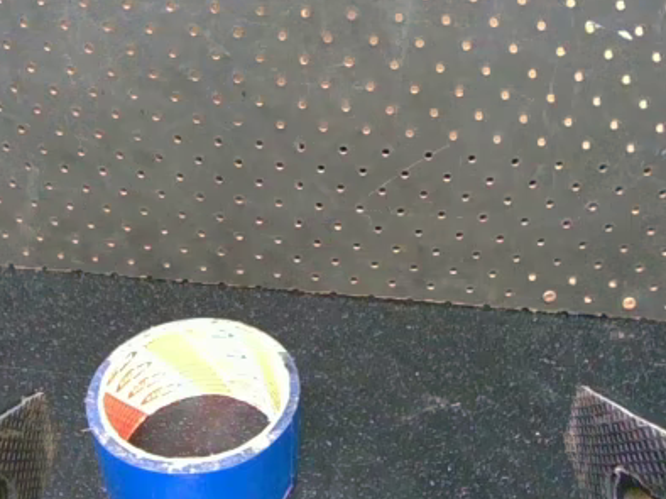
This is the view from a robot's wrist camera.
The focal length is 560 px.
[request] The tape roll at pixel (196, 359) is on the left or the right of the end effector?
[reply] left
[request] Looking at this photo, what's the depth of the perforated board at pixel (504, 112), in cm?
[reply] 31.3
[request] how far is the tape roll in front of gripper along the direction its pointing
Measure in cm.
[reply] 13.9
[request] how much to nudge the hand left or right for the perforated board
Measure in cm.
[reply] 10.5 right
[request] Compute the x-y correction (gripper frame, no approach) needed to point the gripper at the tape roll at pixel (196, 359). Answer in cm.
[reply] 6.0 left, 11.5 down
